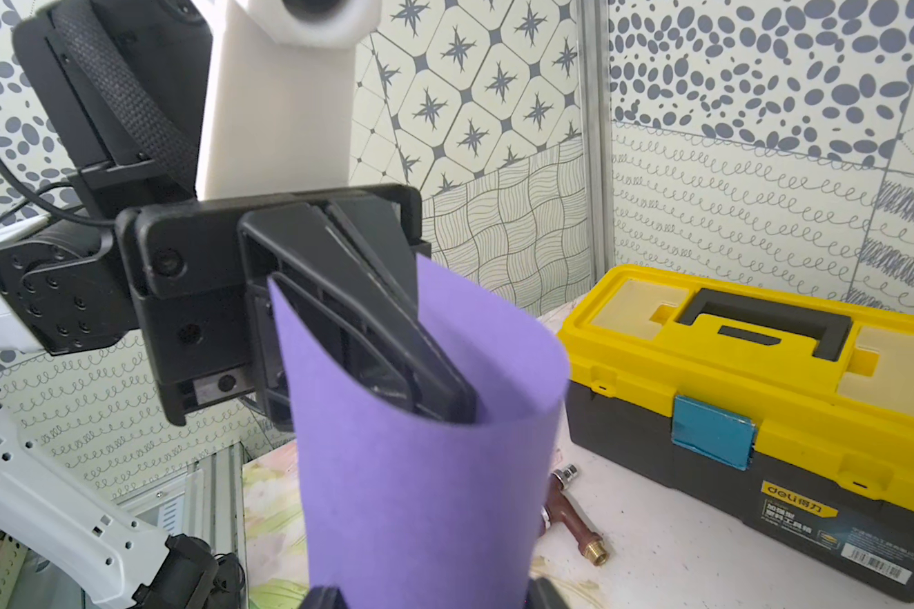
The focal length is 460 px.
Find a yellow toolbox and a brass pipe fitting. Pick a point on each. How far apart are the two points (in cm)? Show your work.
Yellow toolbox: pixel (807, 380), depth ≈ 38.7 cm
Brass pipe fitting: pixel (574, 517), depth ≈ 51.7 cm
Offset across the image ≈ 21.6 cm
Depth offset = 51.7 − 38.7 = 13.0 cm
Straight-line distance = √(offset across the image² + depth offset²) = √(21.6² + 13.0²) = 25.2 cm
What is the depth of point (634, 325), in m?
0.496
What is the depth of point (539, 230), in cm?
83.3
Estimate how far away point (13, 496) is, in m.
0.374
